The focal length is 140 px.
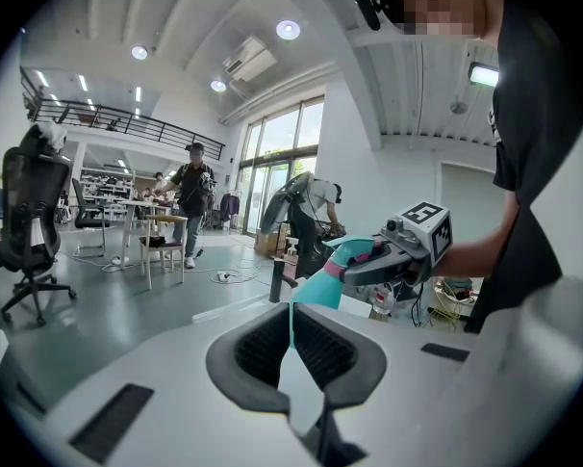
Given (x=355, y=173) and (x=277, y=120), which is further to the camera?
(x=277, y=120)

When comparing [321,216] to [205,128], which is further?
[205,128]

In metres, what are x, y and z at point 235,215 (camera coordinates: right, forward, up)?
(-2.116, 5.245, 0.690)

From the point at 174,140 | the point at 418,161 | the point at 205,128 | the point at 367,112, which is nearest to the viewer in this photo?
the point at 367,112

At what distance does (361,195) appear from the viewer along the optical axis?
2.620m

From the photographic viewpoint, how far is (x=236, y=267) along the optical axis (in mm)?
2092

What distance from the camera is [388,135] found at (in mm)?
2202

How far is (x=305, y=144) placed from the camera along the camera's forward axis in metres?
3.727

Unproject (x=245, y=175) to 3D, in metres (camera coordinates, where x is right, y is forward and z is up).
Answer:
(-1.742, 5.199, 2.206)

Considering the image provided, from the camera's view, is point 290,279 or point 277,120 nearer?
point 290,279

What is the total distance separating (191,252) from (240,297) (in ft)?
3.434

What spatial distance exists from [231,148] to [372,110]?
567.8cm

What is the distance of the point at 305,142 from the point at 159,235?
4.032m

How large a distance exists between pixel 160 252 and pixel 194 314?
1.054 m

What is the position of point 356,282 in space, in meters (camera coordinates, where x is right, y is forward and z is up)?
(0.084, 0.175, -0.064)

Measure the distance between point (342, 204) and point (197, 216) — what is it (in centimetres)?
256.7

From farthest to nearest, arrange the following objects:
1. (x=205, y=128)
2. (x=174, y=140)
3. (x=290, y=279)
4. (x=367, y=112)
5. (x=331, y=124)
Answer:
1. (x=205, y=128)
2. (x=174, y=140)
3. (x=331, y=124)
4. (x=367, y=112)
5. (x=290, y=279)

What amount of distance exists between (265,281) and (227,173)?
5.207m

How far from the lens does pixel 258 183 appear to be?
15.863 feet

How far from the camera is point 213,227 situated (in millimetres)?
5177

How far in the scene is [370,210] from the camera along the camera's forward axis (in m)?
2.527

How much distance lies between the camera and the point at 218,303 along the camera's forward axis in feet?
3.842

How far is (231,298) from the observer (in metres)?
1.292
